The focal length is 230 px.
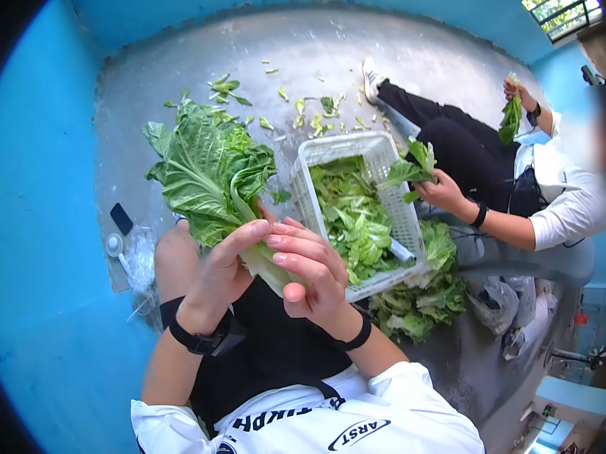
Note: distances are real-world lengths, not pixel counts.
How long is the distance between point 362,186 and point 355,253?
304mm

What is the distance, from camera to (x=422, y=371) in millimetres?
296

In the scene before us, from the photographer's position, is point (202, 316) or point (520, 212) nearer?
point (202, 316)

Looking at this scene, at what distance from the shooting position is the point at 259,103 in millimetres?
972

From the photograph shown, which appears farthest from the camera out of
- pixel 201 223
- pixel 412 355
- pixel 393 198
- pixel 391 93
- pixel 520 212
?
pixel 412 355

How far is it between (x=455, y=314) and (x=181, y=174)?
116.8 centimetres

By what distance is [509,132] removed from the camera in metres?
0.503

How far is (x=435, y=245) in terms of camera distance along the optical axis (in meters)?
0.772

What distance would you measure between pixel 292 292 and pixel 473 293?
1.342 m

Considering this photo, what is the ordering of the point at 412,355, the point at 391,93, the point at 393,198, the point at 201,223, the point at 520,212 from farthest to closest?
the point at 412,355 > the point at 391,93 > the point at 393,198 > the point at 520,212 > the point at 201,223

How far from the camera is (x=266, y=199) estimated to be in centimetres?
96.7

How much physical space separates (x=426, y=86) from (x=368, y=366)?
5.351ft

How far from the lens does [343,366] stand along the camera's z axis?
0.380 metres

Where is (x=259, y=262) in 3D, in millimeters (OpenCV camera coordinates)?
(-47, 38, 247)

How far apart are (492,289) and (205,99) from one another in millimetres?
1800

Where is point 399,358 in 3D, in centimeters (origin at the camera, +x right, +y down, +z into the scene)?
(16.5, 23.0, 33.3)

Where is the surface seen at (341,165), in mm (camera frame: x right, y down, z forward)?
(165, -265, 967)

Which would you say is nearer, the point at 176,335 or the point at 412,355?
the point at 176,335

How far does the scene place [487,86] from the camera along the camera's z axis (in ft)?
4.542

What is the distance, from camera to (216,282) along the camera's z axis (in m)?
0.231

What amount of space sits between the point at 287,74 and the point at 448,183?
955mm

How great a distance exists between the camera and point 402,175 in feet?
1.720
